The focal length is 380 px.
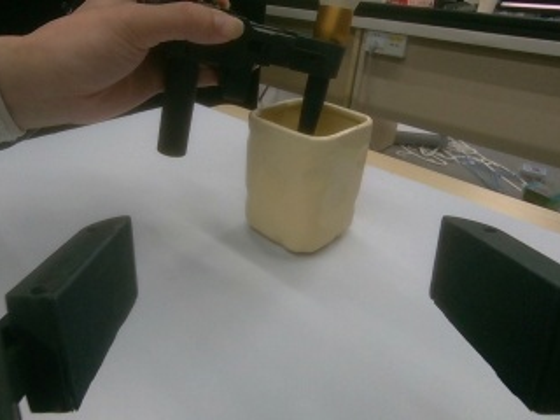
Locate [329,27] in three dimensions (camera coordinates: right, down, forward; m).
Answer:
(0.037, -0.137, 0.288)

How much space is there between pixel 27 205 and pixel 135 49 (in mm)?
239

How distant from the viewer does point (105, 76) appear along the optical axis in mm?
221

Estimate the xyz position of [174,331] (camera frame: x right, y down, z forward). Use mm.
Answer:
(-72, 83, 254)

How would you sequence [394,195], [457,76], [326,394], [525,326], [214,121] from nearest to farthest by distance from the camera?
[525,326] → [326,394] → [394,195] → [214,121] → [457,76]

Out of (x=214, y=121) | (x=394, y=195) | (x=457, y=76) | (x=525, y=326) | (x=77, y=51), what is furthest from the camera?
(x=457, y=76)

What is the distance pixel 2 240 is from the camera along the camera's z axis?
0.314 m

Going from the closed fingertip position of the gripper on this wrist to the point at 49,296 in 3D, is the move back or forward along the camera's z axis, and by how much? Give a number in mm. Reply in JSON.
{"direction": "back", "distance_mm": 55}

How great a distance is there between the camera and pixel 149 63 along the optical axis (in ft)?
0.872

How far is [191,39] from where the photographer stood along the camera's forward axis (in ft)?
0.736

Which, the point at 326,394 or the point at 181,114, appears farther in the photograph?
the point at 181,114

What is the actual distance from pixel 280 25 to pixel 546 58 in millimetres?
1029

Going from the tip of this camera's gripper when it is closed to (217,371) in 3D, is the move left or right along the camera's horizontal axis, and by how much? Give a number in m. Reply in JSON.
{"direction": "left", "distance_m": 0.038}

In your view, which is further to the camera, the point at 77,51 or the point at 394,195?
the point at 394,195

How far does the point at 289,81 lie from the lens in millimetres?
1897

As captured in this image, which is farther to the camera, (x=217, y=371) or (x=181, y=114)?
(x=181, y=114)

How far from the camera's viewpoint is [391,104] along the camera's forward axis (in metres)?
1.684

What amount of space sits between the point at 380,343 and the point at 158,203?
0.819 ft

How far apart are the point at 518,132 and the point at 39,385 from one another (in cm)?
172.6

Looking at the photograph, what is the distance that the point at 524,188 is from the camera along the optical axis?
2.015m

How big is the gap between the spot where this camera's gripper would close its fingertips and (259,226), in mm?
237

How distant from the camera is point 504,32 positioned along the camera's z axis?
93.2 centimetres

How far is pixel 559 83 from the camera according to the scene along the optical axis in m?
1.341

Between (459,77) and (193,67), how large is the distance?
148.6 cm

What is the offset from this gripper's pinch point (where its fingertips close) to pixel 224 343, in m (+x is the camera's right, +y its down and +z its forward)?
(-0.036, 0.083, 0.138)

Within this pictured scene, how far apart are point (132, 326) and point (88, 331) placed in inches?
8.06

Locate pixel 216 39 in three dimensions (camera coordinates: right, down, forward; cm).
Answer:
(-3.9, -10.3, 22.7)
